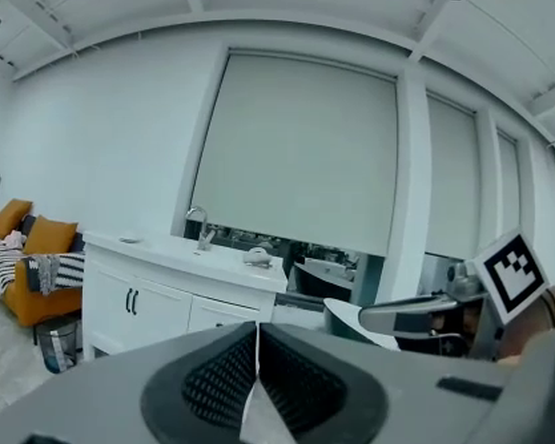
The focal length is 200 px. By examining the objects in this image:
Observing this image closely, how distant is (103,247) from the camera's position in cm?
75.1

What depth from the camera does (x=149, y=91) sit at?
4.435 feet

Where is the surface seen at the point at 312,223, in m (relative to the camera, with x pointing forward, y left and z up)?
(1.478, -0.255, -0.015)

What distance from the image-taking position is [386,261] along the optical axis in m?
1.474

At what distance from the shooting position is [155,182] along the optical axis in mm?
1287

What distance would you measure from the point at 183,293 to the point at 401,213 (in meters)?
1.527

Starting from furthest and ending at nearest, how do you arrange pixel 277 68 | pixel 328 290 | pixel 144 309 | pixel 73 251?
1. pixel 328 290
2. pixel 277 68
3. pixel 73 251
4. pixel 144 309

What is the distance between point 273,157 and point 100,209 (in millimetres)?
1462

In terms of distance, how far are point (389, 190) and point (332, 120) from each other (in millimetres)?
729

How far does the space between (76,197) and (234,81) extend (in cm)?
175.8

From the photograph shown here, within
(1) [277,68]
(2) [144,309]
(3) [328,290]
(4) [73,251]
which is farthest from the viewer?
(3) [328,290]

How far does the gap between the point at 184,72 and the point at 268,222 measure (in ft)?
4.825

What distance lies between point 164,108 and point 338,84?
1.498 m

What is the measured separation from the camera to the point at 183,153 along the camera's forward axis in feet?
4.293

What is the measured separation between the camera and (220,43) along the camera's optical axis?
4.597 feet

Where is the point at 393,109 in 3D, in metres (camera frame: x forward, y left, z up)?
(1.577, -1.058, 1.005)

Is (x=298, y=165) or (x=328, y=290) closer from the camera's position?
(x=298, y=165)

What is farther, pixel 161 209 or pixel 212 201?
pixel 212 201

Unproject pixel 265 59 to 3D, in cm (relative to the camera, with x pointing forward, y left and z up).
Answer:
(157.3, 7.8, 151.6)

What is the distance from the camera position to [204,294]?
791 millimetres

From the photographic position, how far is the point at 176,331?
2.543ft

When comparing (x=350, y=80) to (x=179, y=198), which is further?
(x=350, y=80)

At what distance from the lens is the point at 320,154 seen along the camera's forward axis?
151.7 cm
